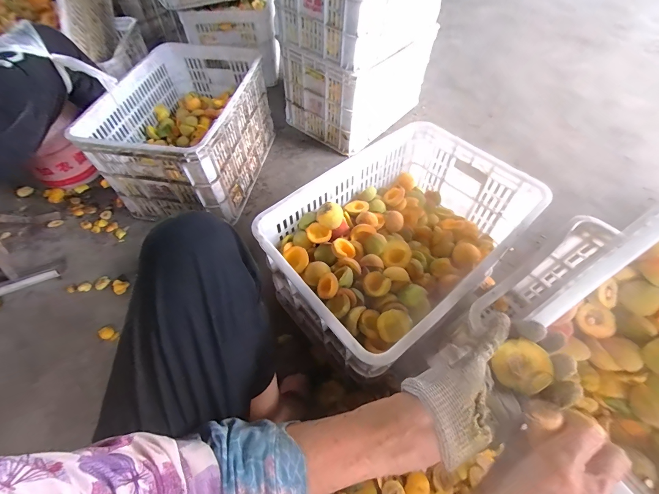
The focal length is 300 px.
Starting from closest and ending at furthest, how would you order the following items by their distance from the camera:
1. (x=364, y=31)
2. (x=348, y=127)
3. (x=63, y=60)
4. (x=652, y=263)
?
(x=652, y=263)
(x=63, y=60)
(x=364, y=31)
(x=348, y=127)

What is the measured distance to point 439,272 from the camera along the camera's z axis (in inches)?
24.74

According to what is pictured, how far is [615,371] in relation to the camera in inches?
15.74

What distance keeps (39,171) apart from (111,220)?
0.22 m

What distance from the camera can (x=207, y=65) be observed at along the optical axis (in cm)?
92.5

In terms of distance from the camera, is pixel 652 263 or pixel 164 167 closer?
pixel 652 263

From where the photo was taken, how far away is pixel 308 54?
876 millimetres

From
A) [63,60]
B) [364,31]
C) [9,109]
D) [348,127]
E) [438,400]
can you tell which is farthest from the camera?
[348,127]

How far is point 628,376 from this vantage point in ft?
1.28

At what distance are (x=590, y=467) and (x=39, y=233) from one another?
118.2 cm

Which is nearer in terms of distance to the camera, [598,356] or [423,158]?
[598,356]

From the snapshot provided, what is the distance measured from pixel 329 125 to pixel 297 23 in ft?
1.00

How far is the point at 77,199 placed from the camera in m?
0.91

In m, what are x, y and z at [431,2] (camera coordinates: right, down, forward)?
(0.312, -0.749, 0.920)

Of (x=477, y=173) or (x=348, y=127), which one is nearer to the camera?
(x=477, y=173)

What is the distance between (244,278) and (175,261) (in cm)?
9.3

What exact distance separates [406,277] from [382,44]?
2.341ft

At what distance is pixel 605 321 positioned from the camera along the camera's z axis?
1.368ft

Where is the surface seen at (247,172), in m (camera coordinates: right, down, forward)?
(-0.253, -0.230, 0.927)

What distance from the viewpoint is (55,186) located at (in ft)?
2.94

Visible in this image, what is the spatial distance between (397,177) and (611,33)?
156.9cm

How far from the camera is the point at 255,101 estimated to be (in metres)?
0.92

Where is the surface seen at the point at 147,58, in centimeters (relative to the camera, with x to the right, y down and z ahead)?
(-53.3, -55.2, 87.9)
